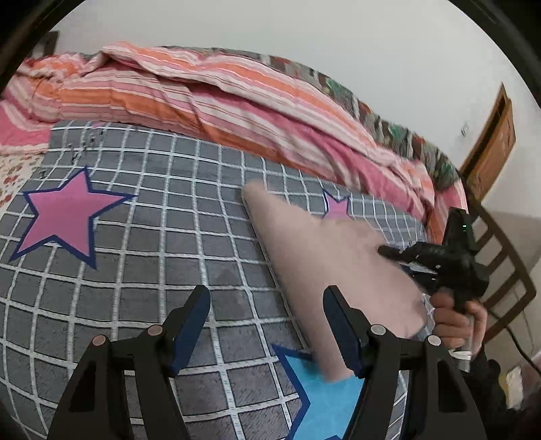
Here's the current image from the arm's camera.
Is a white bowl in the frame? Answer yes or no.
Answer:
no
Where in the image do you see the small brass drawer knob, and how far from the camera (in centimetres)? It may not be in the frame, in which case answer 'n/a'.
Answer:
n/a
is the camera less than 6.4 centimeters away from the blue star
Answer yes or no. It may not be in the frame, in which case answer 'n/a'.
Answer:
no
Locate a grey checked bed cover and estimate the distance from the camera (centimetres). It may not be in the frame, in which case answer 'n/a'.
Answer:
(142, 216), 21 centimeters
